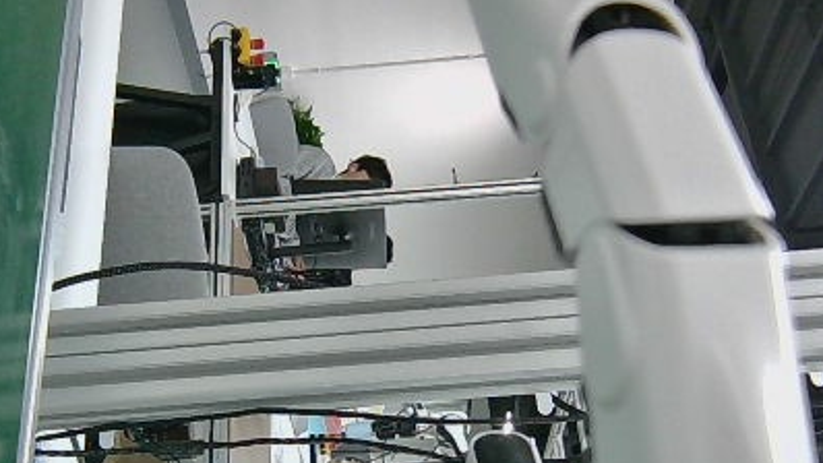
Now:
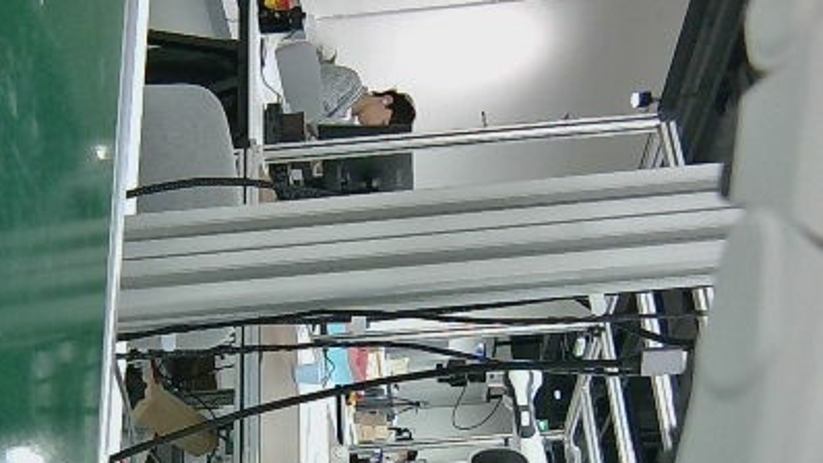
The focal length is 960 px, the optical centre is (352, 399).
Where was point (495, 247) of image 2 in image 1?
[432, 346]
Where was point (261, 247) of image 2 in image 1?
[194, 344]
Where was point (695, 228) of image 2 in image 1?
hidden
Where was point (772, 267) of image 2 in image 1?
moved
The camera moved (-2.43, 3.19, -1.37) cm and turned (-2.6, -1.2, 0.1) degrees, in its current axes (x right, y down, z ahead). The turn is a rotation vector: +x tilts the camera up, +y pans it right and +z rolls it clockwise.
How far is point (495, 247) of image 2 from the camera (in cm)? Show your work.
In image 1: (432, 346)
Lens distortion: small
Without the rotation = (432, 346) rotated by (2.6, 1.2, -0.1) degrees = (452, 302)
Shift in y = 302 - 247 = 55 px
Pixels from centre = 302 - 399 = -97 px
Depth = (focal length * move down - pixels from centre * move ahead) / shift = (960 * 3.19 - (-97) * (-1.37)) / 55 = (3062.4 - 132.89) / 55 = 2929.51 / 55 = 53.3 cm
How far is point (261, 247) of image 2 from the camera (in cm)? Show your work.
In image 1: (194, 344)
Lens distortion: small
Without the rotation = (194, 344) rotated by (2.6, 1.2, -0.1) degrees = (214, 301)
Shift in y = 301 - 247 = 54 px
Pixels from centre = 301 - 399 = -98 px
Depth = (focal length * move down - pixels from centre * move ahead) / shift = (960 * 3.19 - (-98) * (-1.37)) / 54 = (3062.4 - 134.26) / 54 = 2928.14 / 54 = 54.2 cm
